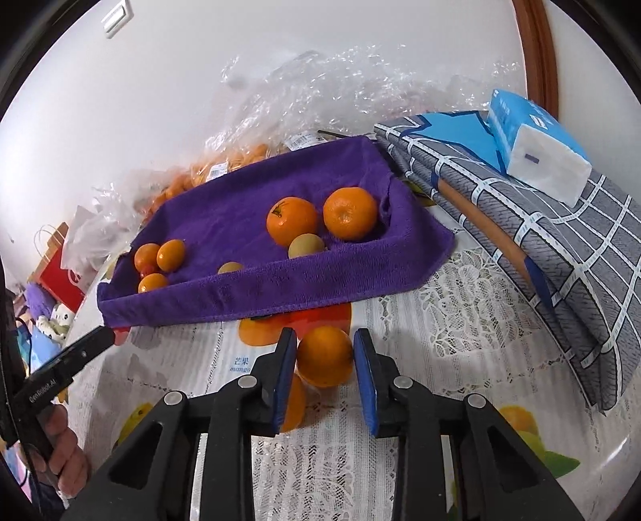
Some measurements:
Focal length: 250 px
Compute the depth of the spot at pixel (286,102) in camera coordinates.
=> approximately 34.2 cm
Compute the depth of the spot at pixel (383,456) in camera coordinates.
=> approximately 9.5 cm
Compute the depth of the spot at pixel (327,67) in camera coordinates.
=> approximately 30.7 cm
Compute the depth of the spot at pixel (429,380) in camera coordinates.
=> approximately 11.5 cm
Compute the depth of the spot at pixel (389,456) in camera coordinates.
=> approximately 9.4 cm
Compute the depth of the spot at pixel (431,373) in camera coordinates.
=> approximately 11.7 cm
